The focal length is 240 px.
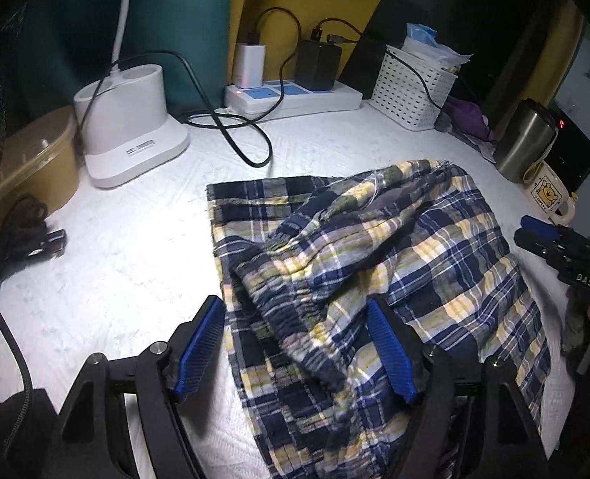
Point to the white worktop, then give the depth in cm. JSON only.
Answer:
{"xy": [122, 261], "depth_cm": 12.3}

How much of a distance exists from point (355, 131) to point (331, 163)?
93 millimetres

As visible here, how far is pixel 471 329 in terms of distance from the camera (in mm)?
99

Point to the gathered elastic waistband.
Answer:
(294, 316)

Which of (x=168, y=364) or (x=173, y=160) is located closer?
(x=168, y=364)

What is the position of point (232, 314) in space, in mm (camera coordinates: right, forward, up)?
(-32, 114, -38)

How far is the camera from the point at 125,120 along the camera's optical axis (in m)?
0.16

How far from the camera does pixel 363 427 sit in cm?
8.5

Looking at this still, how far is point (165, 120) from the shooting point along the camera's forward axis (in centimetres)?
20.1

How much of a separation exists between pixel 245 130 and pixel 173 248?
0.501 ft

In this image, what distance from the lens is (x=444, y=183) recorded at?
167 millimetres

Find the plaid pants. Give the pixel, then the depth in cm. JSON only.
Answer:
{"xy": [375, 277], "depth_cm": 10.8}

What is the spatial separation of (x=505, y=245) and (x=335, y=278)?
209mm

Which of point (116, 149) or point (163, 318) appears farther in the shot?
point (116, 149)

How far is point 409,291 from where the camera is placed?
11.1 centimetres

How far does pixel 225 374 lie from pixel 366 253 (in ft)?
0.29

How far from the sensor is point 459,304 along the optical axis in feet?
0.36

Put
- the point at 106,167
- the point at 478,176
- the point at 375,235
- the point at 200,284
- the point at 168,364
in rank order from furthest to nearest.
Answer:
the point at 478,176, the point at 106,167, the point at 200,284, the point at 375,235, the point at 168,364

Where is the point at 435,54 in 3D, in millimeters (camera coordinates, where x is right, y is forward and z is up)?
(192, 214, 254)

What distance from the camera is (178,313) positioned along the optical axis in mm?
115
